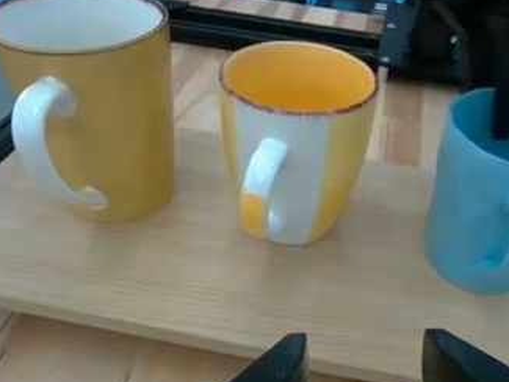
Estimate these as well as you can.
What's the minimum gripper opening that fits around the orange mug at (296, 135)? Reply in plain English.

The orange mug at (296, 135): about 7.9 cm.

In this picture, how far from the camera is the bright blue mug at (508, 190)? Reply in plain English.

The camera is 26.3 cm from the bright blue mug at (508, 190).

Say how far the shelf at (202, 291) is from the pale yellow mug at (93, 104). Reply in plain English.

Around 11.8 cm.

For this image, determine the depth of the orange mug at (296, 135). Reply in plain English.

It's 25.2 cm away.

